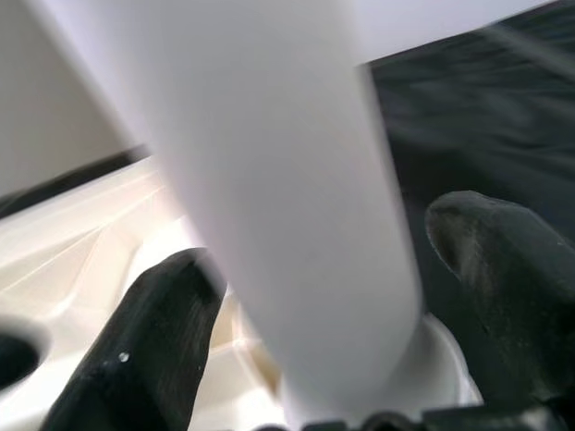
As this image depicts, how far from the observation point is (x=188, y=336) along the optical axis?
0.249 ft

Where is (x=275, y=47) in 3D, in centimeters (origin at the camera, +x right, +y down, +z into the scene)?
(-0.2, -2.7, 6.0)

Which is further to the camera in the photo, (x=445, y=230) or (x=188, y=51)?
(x=445, y=230)

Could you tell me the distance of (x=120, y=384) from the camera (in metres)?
0.059

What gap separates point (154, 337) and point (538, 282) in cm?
6.6

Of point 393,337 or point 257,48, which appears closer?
point 257,48

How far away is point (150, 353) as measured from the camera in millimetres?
65

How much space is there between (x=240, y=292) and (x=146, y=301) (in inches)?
0.83

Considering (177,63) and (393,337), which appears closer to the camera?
(177,63)

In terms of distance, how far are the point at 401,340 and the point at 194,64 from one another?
0.073m

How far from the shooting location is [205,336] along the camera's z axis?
83 millimetres

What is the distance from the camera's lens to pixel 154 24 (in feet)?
0.193

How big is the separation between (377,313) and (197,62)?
0.062 metres

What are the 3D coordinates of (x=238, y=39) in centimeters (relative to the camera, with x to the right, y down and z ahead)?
(-0.8, -2.9, 6.0)

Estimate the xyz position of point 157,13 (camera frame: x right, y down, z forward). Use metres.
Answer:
(-0.020, -0.032, 0.058)

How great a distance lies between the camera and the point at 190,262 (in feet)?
0.268

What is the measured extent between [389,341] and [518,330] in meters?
0.028

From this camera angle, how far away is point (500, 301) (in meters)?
0.071

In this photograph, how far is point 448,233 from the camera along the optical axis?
88 millimetres

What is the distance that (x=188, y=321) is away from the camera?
77 millimetres
